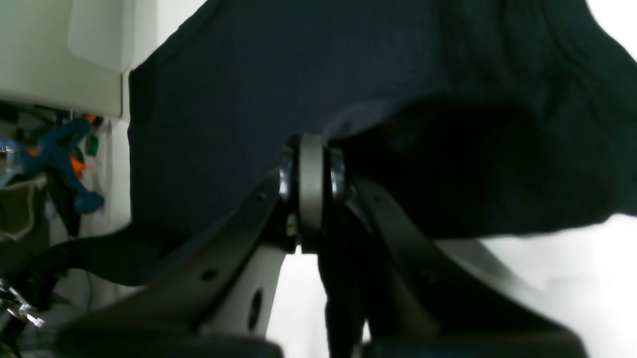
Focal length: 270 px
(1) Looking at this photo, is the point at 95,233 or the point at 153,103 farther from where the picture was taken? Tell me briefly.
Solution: The point at 95,233 is the more distant one.
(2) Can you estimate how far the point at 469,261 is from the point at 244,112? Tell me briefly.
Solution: It's about 272 mm.
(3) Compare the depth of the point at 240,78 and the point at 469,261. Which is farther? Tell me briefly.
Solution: The point at 240,78 sits farther back.
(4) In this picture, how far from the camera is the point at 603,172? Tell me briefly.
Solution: The depth is 128 mm.
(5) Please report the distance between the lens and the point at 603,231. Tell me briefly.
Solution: 134 mm, roughly.
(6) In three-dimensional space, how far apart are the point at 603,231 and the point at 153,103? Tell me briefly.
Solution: I get 587 mm.
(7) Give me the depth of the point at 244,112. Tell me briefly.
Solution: The point at 244,112 sits about 323 mm away.
